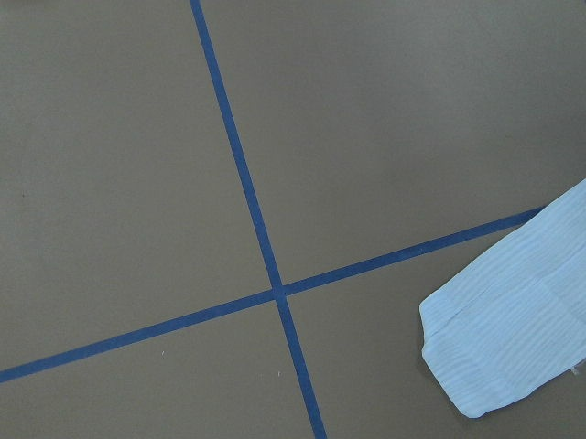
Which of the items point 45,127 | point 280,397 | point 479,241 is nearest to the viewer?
point 280,397

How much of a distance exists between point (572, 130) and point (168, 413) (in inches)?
18.19

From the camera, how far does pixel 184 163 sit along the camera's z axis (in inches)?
16.22

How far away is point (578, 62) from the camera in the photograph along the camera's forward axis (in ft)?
1.41

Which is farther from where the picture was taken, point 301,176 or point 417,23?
point 417,23

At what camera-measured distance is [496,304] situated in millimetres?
377

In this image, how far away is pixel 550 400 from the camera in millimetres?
366

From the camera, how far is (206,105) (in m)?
0.42

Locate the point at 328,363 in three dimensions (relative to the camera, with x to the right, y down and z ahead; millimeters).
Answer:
(31, 124, 374)

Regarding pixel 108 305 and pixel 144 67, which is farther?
pixel 144 67

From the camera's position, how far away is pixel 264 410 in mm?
367

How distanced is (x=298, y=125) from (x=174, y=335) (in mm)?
229

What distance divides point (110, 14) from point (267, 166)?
238 mm

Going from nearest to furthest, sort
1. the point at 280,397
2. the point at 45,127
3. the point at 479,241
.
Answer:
the point at 280,397, the point at 479,241, the point at 45,127

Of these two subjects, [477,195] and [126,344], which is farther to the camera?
[477,195]

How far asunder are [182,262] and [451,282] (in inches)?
9.66

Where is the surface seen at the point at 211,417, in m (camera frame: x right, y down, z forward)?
(-0.070, 0.168, 0.366)

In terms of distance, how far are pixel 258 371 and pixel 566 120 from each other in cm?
38.1

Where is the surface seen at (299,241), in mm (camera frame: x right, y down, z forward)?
(6, 18, 396)

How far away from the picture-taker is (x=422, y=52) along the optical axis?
43.4cm

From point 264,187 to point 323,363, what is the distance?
170 mm

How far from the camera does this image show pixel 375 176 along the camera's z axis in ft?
1.34

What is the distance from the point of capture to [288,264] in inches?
15.41
